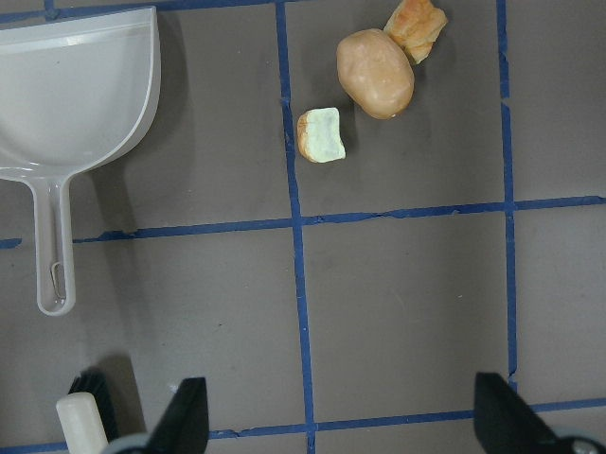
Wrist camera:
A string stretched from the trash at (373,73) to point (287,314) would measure eleven inches.
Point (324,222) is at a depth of nineteen inches.
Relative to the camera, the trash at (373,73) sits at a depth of sixteen inches.
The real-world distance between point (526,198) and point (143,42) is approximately eighteen inches.
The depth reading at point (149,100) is seventeen inches.
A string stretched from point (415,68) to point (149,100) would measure eleven inches.
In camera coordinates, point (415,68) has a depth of eighteen inches.
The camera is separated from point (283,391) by twenty inches.
